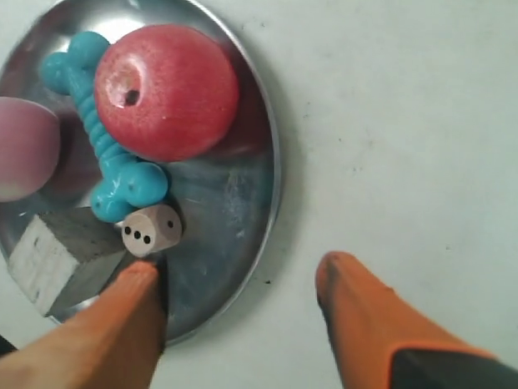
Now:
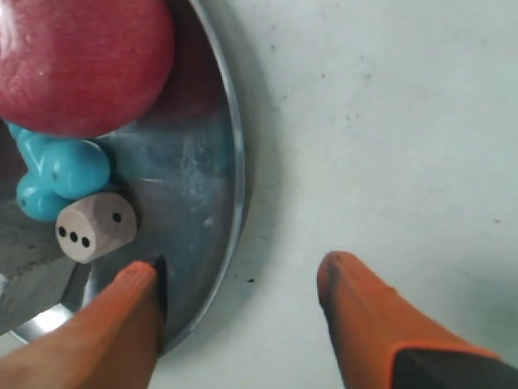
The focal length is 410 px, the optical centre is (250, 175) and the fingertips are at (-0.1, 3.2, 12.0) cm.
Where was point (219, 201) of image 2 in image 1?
[252, 218]
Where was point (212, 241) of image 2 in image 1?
[242, 249]
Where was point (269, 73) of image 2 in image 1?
[301, 132]
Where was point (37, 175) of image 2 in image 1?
[113, 186]
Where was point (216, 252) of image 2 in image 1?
[245, 257]
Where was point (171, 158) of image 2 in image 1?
[218, 184]
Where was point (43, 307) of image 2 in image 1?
[89, 295]
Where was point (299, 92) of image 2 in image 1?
[321, 147]
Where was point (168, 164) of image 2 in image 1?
[215, 188]
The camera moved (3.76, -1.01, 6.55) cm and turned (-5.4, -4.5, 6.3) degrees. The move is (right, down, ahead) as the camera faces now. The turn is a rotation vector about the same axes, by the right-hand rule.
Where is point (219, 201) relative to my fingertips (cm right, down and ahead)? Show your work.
In image 1: (252, 218)
Lens distortion: small
With the camera's turn undone = (252, 218) rotated by (5.4, 4.5, -6.3) degrees = (287, 177)
Disparity in x = 287 - 219 = 68 px
Pixels from centre = 287 - 250 = 37 px
Depth = (focal length * move right - pixels from centre * move ahead) / disparity = (410 * 3.76 - 37 * 6.55) / 68 = (1541.6 - 242.35) / 68 = 1299.25 / 68 = 19.1 cm
Right of the camera = (x - centre x) * depth / focal length = (219 - 250) * 19.1 / 410 = -1.4 cm
Down from the camera = (y - centre y) * depth / focal length = (201 - 175) * 19.1 / 410 = 1.2 cm
Offset = (right, down, depth) - fingertips = (-1.4, 1.2, 19.1) - (-0.1, 3.2, 12.0) = (-1.3, -2.0, 7.1) cm
Between the fingers? no
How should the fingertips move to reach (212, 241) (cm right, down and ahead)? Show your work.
In image 1: (242, 249)
Lens distortion: small
With the camera's turn undone = (242, 249) rotated by (5.4, 4.5, -6.3) degrees = (280, 208)
Disparity in x = 280 - 212 = 68 px
Pixels from centre = 280 - 250 = 30 px
Depth = (focal length * move right - pixels from centre * move ahead) / disparity = (410 * 3.76 - 30 * 6.55) / 68 = (1541.6 - 196.5) / 68 = 1345.1 / 68 = 19.8 cm
Right of the camera = (x - centre x) * depth / focal length = (212 - 250) * 19.8 / 410 = -1.8 cm
Down from the camera = (y - centre y) * depth / focal length = (241 - 175) * 19.8 / 410 = 3.2 cm
Offset = (right, down, depth) - fingertips = (-1.8, 3.2, 19.8) - (-0.1, 3.2, 12.0) = (-1.7, 0.0, 7.8) cm
Between the fingers? no
